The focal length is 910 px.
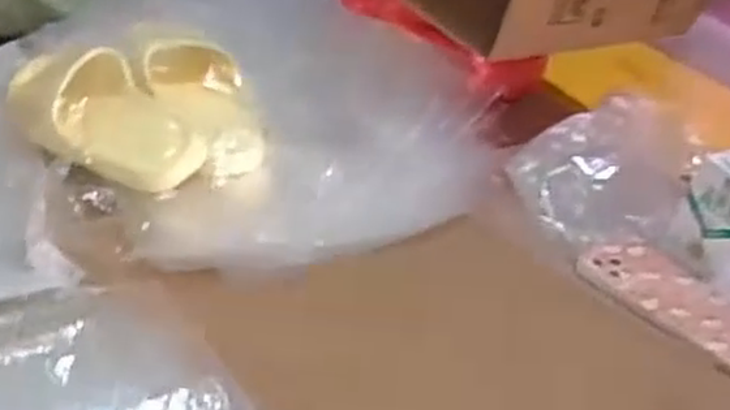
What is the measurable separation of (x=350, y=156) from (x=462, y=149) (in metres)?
0.112

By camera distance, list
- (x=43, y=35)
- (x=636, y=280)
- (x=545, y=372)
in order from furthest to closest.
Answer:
(x=43, y=35)
(x=636, y=280)
(x=545, y=372)

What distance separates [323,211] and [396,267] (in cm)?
7.7

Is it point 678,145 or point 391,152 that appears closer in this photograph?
point 391,152

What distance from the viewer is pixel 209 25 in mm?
982

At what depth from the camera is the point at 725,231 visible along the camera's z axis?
0.837 meters

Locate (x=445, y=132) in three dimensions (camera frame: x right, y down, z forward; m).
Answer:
(0.072, -0.069, 0.859)

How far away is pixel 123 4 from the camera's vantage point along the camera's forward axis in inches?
39.21

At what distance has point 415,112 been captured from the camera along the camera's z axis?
855 mm

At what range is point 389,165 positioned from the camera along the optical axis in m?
0.818

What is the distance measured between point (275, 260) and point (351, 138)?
0.156 m

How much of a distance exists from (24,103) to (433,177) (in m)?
0.395

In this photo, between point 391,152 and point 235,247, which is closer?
point 235,247

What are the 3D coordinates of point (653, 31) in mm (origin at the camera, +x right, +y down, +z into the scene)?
(281, -174, 940)

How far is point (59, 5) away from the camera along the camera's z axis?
97.9cm

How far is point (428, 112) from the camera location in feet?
2.827

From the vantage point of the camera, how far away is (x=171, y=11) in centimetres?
99.7

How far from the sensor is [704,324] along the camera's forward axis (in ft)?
2.605

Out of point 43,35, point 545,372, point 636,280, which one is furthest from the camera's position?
point 43,35

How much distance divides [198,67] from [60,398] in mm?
373

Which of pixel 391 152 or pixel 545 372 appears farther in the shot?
pixel 391 152

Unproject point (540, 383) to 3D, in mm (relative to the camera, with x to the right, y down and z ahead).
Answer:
(122, 127, 696)

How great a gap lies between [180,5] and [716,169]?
565 mm
